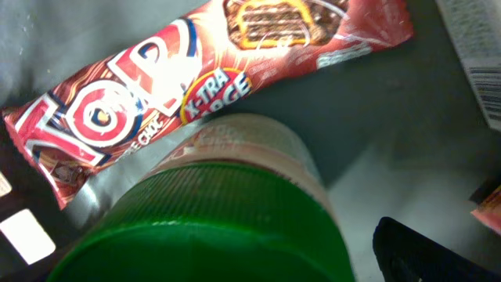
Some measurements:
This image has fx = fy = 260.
### how far is the white cardboard Panadol box at <472, 16> off the gripper centerline, left or right (centimeters)?
Right 8.4 centimetres.

### Tool tip moves 2.2 centimetres along its heading. Still short of the white cardboard Panadol box at <472, 16> afterwards?
Yes.

### Say whether I should move up or down, in my camera's view, to point at the white cardboard Panadol box at <472, 16>.
Up.

